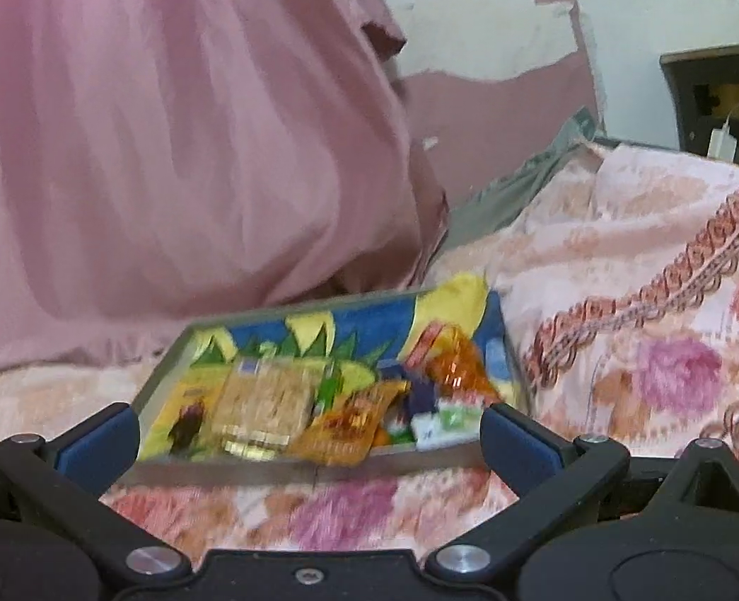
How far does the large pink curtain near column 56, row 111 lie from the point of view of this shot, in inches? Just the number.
24
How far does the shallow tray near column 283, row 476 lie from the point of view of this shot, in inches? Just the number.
15
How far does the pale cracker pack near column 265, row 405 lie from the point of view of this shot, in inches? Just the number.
17
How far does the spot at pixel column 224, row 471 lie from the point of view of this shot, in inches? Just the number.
15
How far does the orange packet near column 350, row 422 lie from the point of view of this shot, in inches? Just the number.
15
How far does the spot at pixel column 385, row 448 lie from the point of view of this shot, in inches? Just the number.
14
